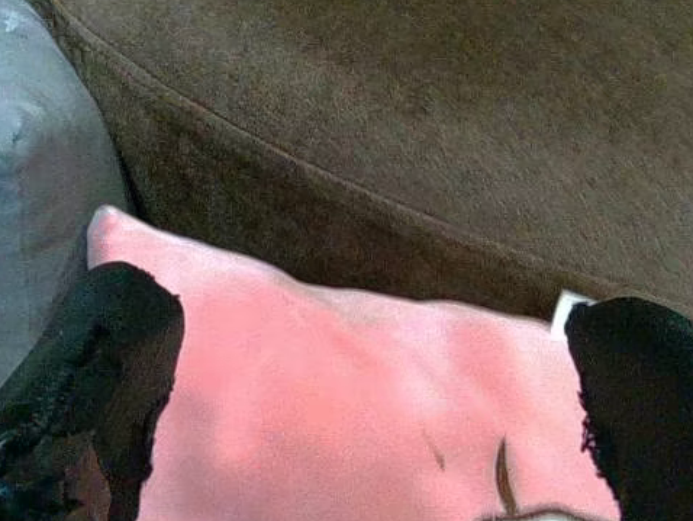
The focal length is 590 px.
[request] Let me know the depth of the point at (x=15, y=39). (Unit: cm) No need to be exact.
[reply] Roughly 24 cm from the viewpoint.
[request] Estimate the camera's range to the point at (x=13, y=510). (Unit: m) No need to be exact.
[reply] About 0.06 m.
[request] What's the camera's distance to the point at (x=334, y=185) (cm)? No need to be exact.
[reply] 22 cm.
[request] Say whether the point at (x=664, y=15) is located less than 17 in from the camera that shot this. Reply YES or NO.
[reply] YES
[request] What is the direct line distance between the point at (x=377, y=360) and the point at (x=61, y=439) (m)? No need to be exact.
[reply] roughly 0.14 m
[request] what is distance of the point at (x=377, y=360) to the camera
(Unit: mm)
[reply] Roughly 198 mm.
